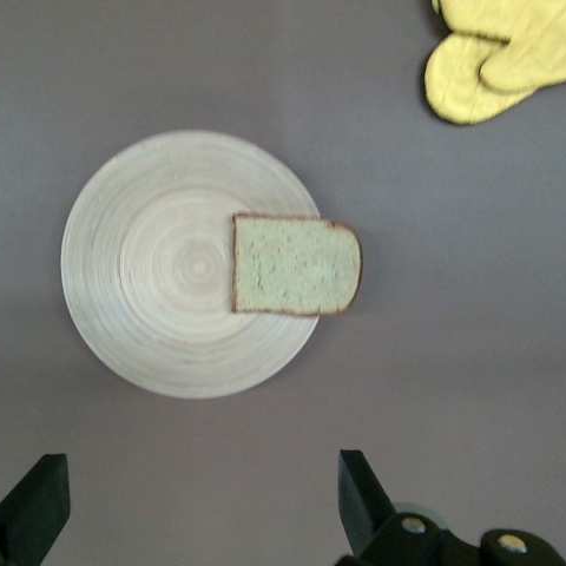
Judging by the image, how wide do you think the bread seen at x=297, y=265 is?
Best guess: 14.0 cm.
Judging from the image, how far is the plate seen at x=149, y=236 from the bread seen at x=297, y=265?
It comes to 17.6 cm.
